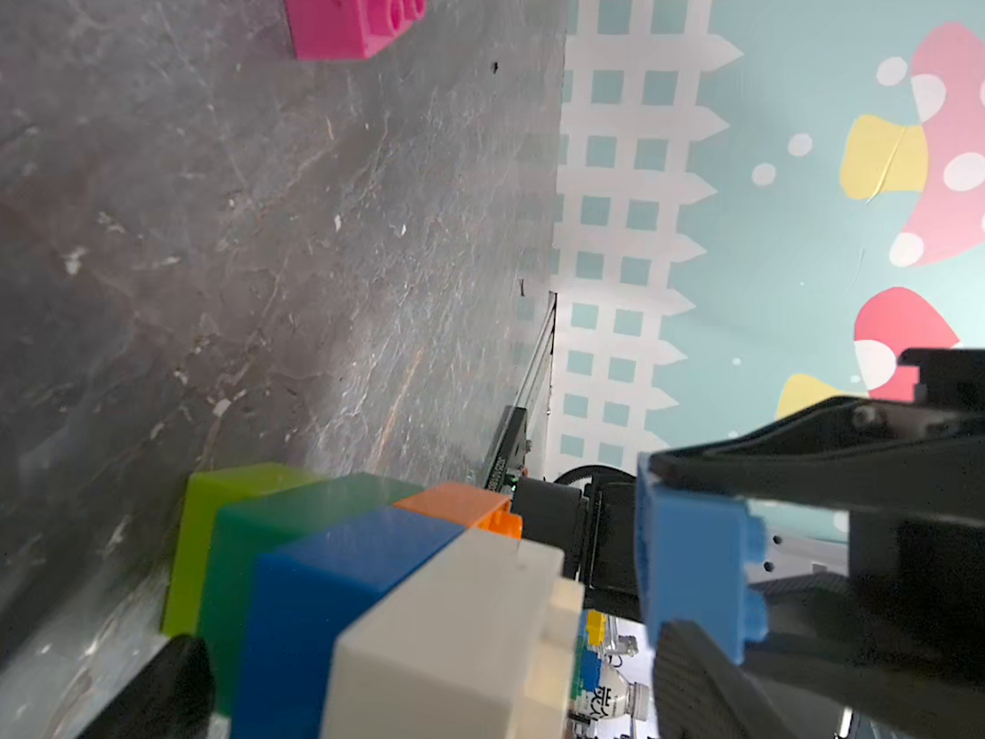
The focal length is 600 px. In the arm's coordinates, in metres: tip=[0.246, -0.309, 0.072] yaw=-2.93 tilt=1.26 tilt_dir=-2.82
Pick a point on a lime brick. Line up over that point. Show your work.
Lime brick: at (201, 544)
Where the gripper would land: (219, 608)
Offset right in the image ~ 0.013 m, after correcting for the viewing angle (in raw pixels, the point is left of the landing spot)
Offset up in the image ~ -0.001 m
Image right, in the arm's axes = (cos(yaw), sin(yaw)) = (cos(-2.93), sin(-2.93)) = (-0.978, -0.210)
Image up, in the arm's axes = (-sin(yaw), cos(yaw)) = (0.210, -0.978)
Move = offset right * image right + offset up * image up = 0.013 * (-0.978, -0.210) + (-0.001) * (0.210, -0.978) = (-0.013, -0.002) m
Goal = tip + move = (0.246, -0.309) + (-0.013, -0.002) = (0.233, -0.311) m
Distance to move = sqrt((-0.013)**2 + (-0.002)**2) = 0.013 m
Lined up already (within 0.02 m)? 0.013 < 0.02, so yes
